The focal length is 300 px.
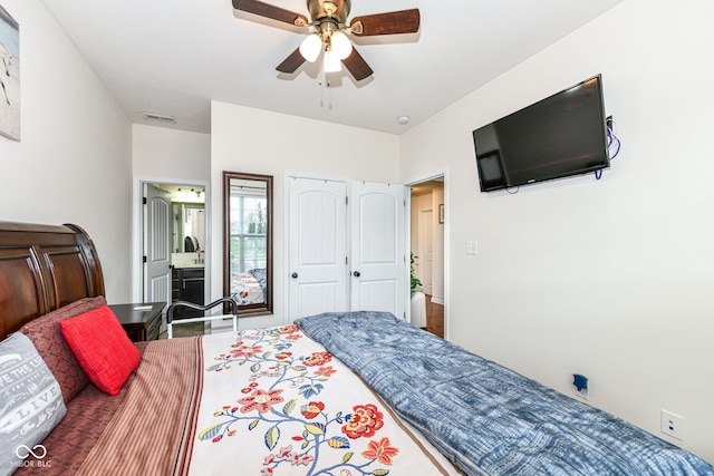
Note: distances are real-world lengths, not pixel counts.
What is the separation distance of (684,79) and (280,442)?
8.33 feet

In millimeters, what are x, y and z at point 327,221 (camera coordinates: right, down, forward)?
(-354, -200, 3580)

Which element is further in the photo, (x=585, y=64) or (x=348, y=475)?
(x=585, y=64)

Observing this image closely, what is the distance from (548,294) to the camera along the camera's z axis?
7.30 feet

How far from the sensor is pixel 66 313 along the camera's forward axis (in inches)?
51.6

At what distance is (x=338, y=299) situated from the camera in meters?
3.62

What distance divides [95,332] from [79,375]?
6.4 inches

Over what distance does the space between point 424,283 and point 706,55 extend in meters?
5.67

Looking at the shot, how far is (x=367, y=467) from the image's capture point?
2.63 feet

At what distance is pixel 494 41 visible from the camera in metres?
2.16

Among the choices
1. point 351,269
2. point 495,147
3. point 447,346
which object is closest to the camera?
point 447,346

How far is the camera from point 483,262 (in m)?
2.77

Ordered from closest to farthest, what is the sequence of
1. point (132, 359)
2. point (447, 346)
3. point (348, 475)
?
point (348, 475) → point (132, 359) → point (447, 346)

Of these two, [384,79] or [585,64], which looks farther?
[384,79]

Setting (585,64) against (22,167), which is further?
(585,64)

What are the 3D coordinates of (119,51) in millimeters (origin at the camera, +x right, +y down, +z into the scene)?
(-1792, -1409, 2262)

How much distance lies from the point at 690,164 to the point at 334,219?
2.88m

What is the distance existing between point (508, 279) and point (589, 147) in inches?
45.1

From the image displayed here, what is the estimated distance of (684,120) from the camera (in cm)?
158

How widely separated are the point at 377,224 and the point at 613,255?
2.37m

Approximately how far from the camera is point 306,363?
1471mm

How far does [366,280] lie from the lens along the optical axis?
146 inches

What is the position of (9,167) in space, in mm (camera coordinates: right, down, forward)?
(-1731, -350, 1490)
